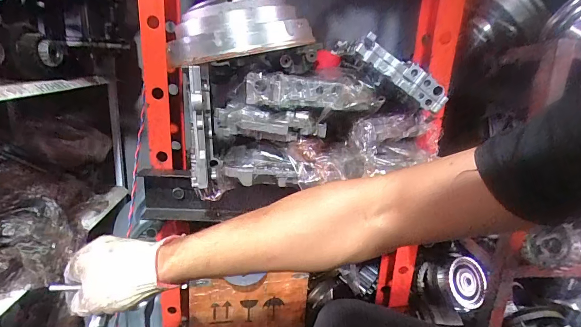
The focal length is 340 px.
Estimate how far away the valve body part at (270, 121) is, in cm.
57.6
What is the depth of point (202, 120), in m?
0.557
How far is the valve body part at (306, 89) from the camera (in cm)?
57.5
